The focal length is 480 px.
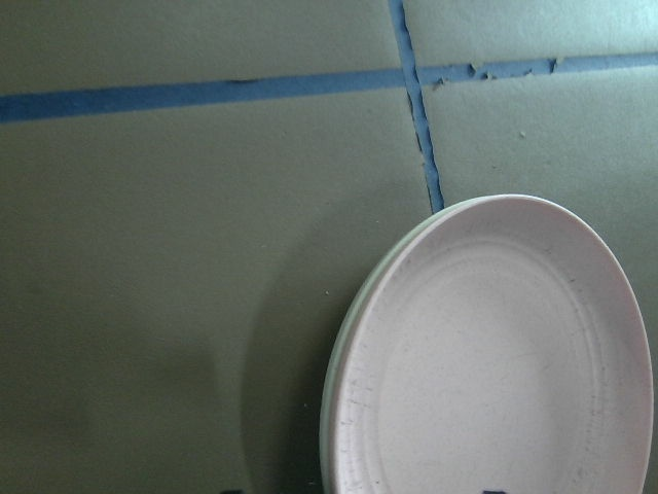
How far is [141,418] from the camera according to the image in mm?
194

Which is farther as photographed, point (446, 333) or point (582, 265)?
point (582, 265)

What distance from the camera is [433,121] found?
0.272m

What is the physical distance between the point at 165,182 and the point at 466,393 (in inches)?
7.41

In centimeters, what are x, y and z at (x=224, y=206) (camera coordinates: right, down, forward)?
(-4.7, -1.9, 21.4)

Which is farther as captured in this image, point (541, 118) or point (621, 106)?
point (621, 106)

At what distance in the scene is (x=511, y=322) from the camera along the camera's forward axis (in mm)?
275

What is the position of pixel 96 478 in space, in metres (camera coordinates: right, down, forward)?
(-0.091, 0.089, 0.185)

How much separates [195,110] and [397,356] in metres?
0.151

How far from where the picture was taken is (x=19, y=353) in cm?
17.5

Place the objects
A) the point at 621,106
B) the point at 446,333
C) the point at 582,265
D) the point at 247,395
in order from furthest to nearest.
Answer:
the point at 621,106
the point at 582,265
the point at 446,333
the point at 247,395

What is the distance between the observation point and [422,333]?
0.815ft

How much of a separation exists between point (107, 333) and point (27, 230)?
0.049 metres

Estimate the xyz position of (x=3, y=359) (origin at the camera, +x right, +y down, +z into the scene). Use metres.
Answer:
(-0.118, 0.040, 0.173)

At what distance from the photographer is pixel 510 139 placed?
0.301 meters

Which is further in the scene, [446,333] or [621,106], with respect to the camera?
[621,106]

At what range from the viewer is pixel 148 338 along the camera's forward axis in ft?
0.644

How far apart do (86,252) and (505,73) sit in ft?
0.856

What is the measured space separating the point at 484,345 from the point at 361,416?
0.281 ft

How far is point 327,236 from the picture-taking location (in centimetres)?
23.7

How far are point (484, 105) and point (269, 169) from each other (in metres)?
0.149

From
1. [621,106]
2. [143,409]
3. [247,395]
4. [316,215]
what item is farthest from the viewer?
[621,106]

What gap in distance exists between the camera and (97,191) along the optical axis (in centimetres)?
18.9
